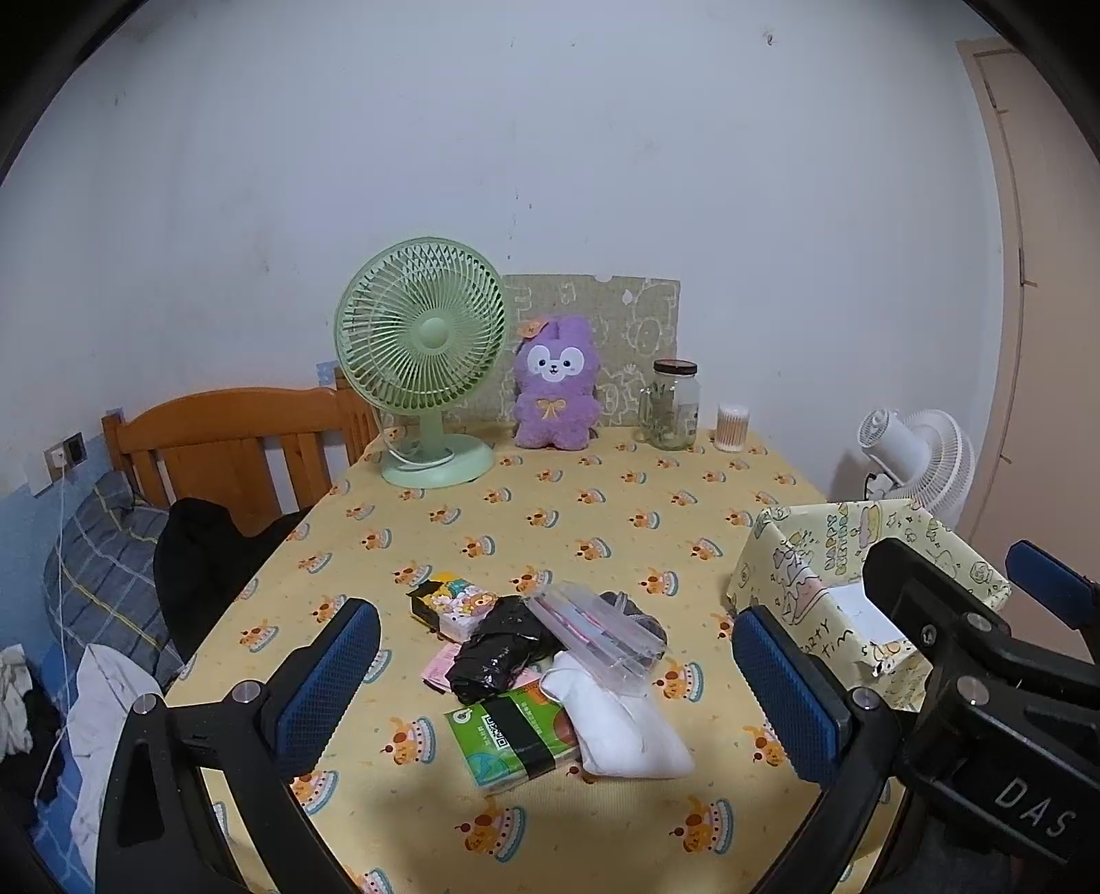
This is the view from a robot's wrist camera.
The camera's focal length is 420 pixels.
Q: Which is closest to the camera between the wooden headboard and the green box?
A: green box
Q: So how far away from us is the black plastic bag at (509, 637) in this picture (centimeters)? Round it. Just the number.
A: 26
Q: Find the true width of the purple plush toy. (Unit: centimeters) Round it. Just the number.
A: 13
